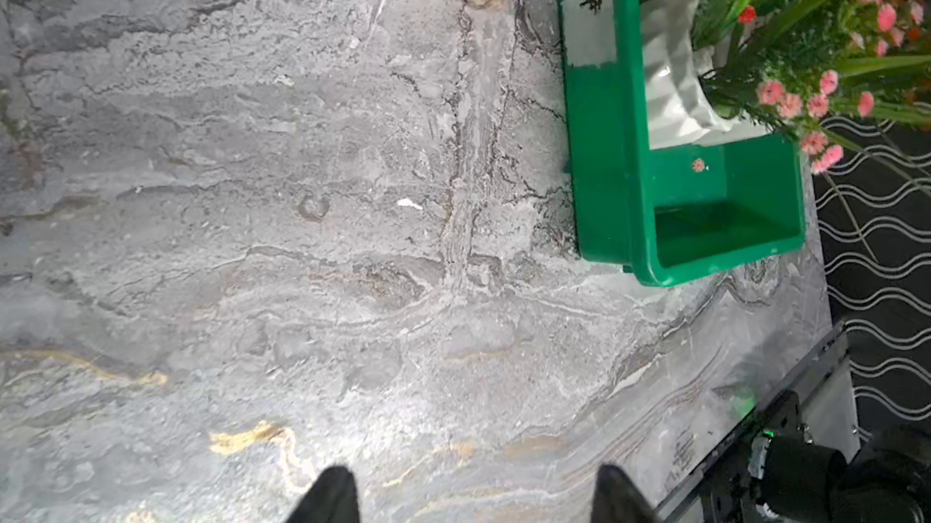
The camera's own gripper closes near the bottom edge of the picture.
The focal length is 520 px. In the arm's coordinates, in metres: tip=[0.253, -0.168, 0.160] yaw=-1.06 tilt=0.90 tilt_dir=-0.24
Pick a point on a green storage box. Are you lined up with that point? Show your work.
Green storage box: at (698, 206)
Where the gripper would land if lowered vertically: (233, 385)
Error right in the picture ≈ 0.374 m
Error up in the picture ≈ 0.100 m
Picture right, in the arm's axes = (cos(yaw), sin(yaw)) = (cos(-1.06), sin(-1.06)) = (0.489, -0.872)
Picture up, in the arm's axes = (-sin(yaw), cos(yaw)) = (0.872, 0.489)
Move = error right * picture right + error up * picture up = 0.374 * (0.489, -0.872) + 0.100 * (0.872, 0.489) = (0.270, -0.277) m
Target = tip + move = (0.253, -0.168) + (0.270, -0.277) = (0.523, -0.445) m
Distance to move = sqrt(0.270^2 + (-0.277)^2) = 0.387 m
Lined up (within 0.02 m)? 0.387 >= 0.02, so no
